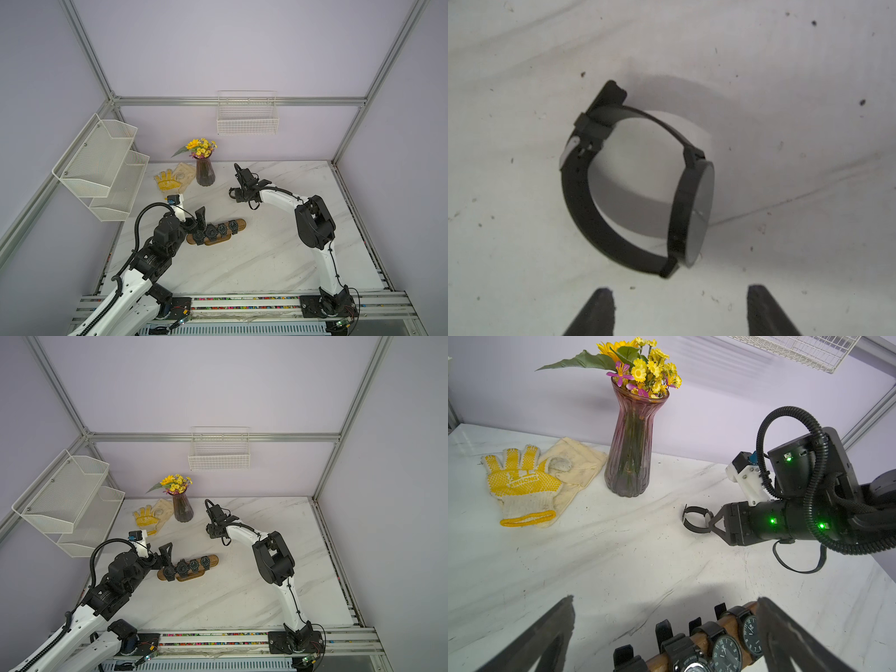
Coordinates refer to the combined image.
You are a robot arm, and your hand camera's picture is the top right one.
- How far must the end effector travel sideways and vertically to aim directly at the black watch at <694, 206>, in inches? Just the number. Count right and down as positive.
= (+0.2, -0.7)
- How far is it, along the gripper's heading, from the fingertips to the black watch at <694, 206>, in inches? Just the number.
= 0.9
